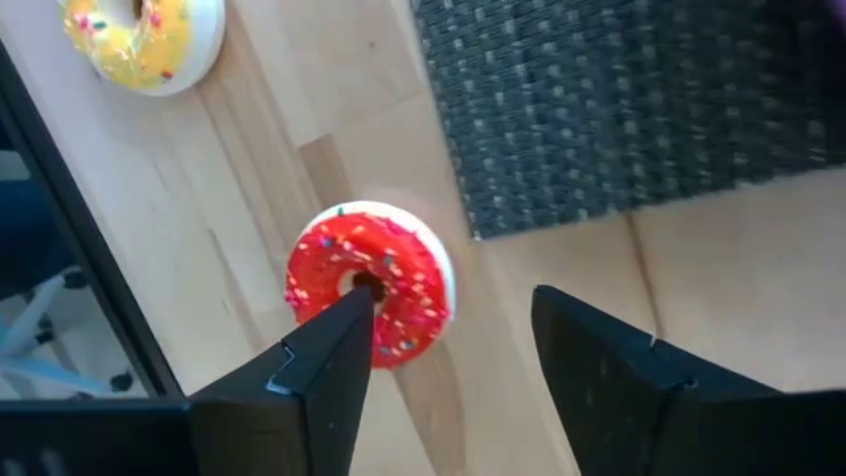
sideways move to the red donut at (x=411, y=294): 0.013 metres to the left.
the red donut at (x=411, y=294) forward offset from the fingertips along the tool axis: 0.015 metres.
